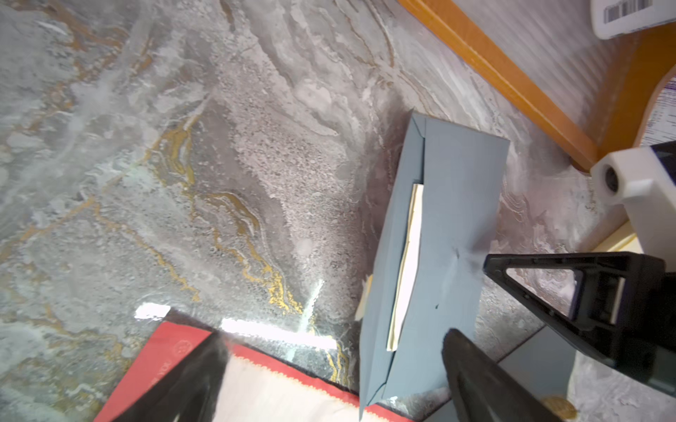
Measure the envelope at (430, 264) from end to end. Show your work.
True size ≈ 22.2 cm
Edge pixels: (403, 396), (460, 125)
Size in pixels = √((460 − 403)² + (396 − 125)²) = 277 px
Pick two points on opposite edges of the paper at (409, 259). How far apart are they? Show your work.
True size ≈ 12.9 cm
Edge pixels: (395, 350), (422, 184)
Size in pixels = √((422 − 395)² + (350 − 184)²) = 168 px
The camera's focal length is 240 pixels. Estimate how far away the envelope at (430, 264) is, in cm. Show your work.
Distance from the camera = focal length × true size ÷ size in pixels = 240 × 22.2 ÷ 277 = 19.2 cm
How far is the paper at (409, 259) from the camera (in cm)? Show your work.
Distance from the camera = focal length × true size ÷ size in pixels = 240 × 12.9 ÷ 168 = 18.4 cm
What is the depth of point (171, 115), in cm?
12.7
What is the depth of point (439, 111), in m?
0.184
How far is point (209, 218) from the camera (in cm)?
13.9
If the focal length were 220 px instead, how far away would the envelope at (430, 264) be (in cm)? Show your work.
Distance from the camera = focal length × true size ÷ size in pixels = 220 × 22.2 ÷ 277 = 17.6 cm
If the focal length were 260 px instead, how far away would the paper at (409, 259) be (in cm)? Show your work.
Distance from the camera = focal length × true size ÷ size in pixels = 260 × 12.9 ÷ 168 = 20.0 cm
